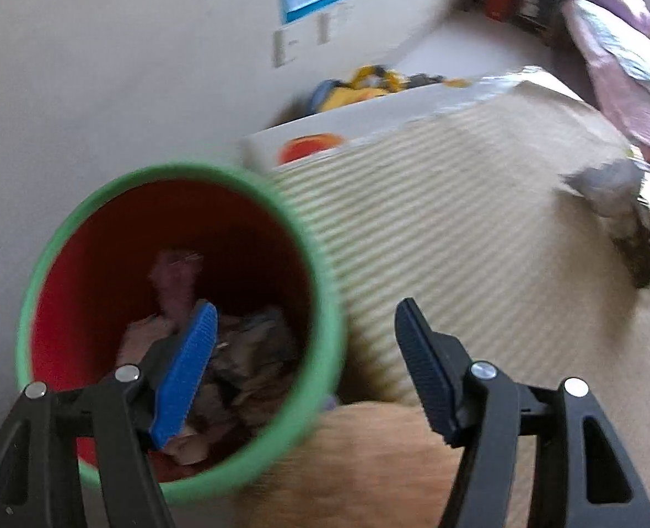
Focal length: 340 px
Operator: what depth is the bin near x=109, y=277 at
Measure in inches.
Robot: 11.0 inches
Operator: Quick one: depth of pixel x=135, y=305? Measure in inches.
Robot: 12.5 inches
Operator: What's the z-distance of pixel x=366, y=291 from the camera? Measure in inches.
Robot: 9.2 inches
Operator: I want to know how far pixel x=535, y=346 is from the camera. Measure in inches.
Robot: 8.5 inches
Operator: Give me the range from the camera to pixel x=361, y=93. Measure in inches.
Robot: 29.2 inches
